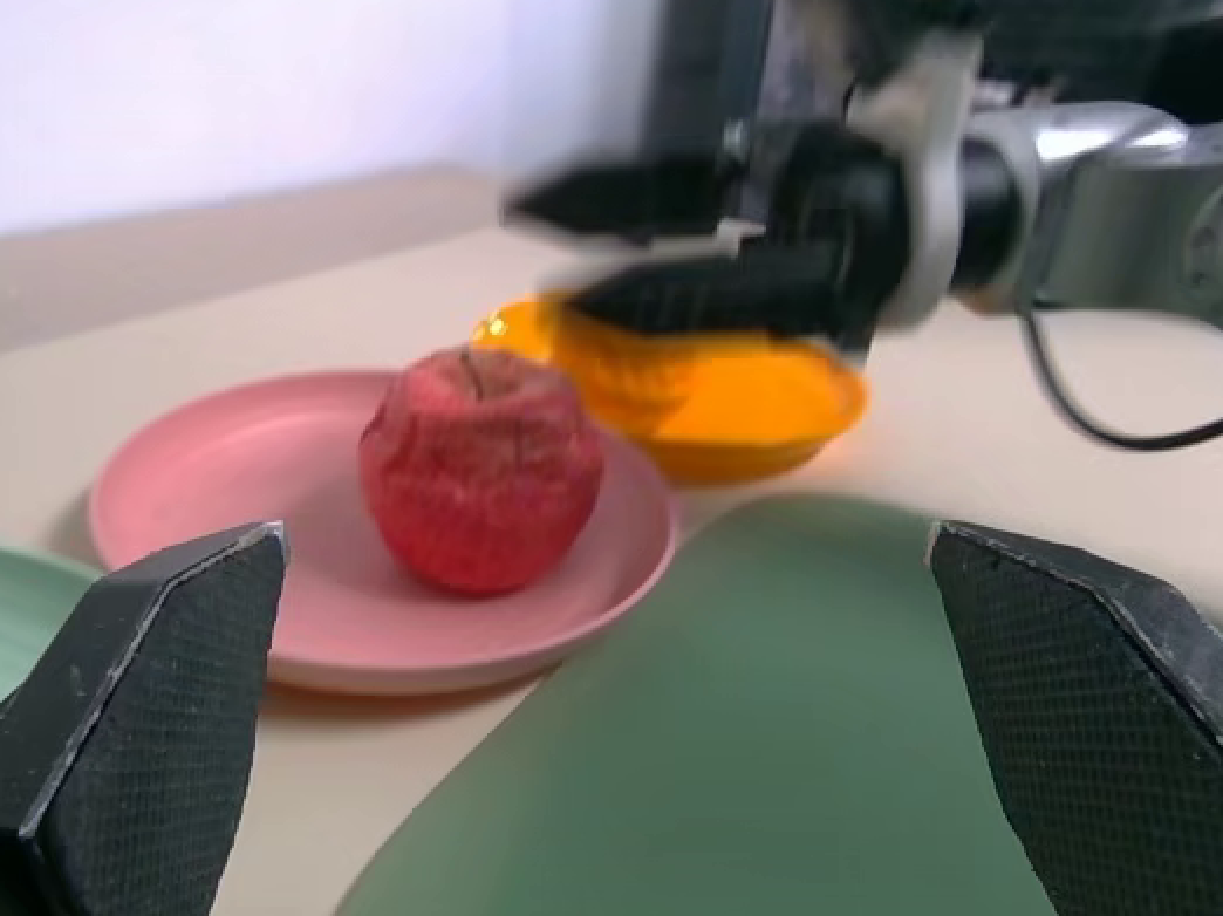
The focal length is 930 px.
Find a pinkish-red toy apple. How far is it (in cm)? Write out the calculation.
Pixel: (481, 448)
Edges: (436, 584), (521, 356)
Apparent size = √((521 − 436)² + (584 − 356)²) = 243 px
Physical size ≈ 8.0 cm
Distance from the camera = focal length × physical size / apparent size = 930 × 8.0 / 243 = 30.6 cm
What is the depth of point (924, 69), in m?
0.26
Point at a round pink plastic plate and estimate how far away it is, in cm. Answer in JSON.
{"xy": [256, 453], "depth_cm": 37.2}
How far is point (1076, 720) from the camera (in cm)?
7.6
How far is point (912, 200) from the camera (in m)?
0.27
